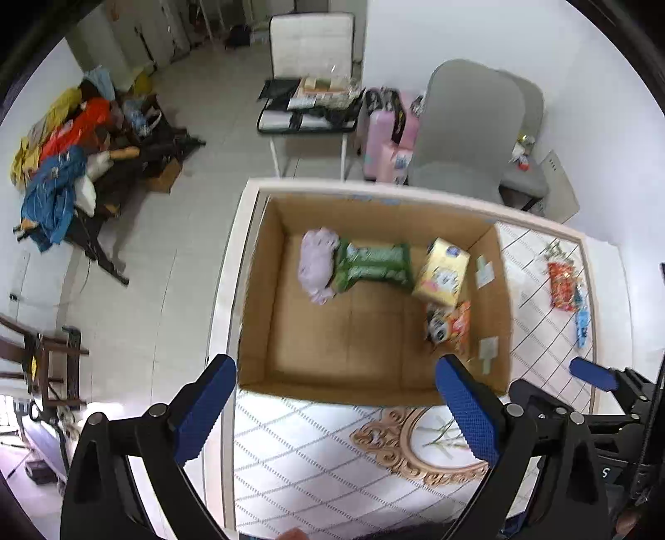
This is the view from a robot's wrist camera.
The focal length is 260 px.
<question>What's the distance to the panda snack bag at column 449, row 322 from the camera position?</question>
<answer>34.1 centimetres</answer>
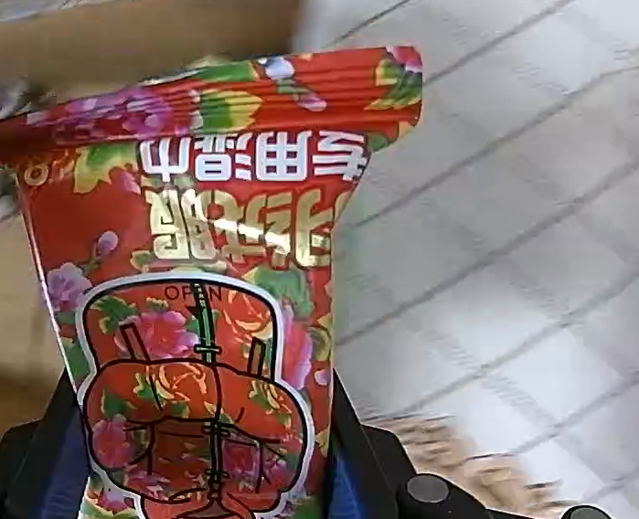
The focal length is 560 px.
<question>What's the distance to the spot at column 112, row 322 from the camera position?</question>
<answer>8.9 centimetres</answer>
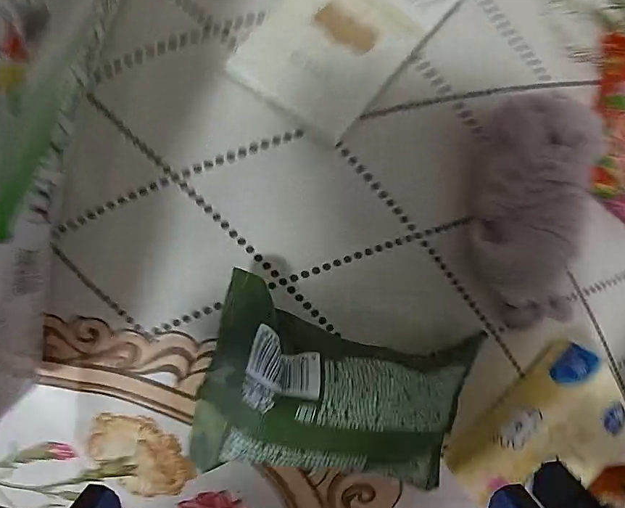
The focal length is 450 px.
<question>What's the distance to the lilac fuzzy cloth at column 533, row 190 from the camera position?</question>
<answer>19.2 centimetres</answer>
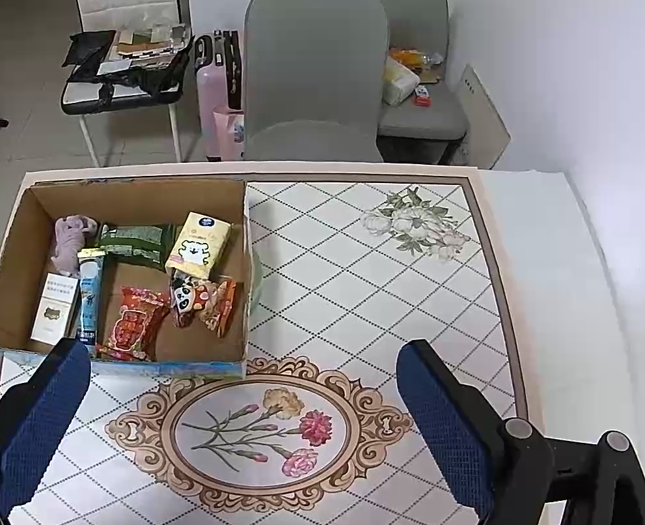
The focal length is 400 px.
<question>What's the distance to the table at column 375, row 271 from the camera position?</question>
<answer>63.9 centimetres</answer>
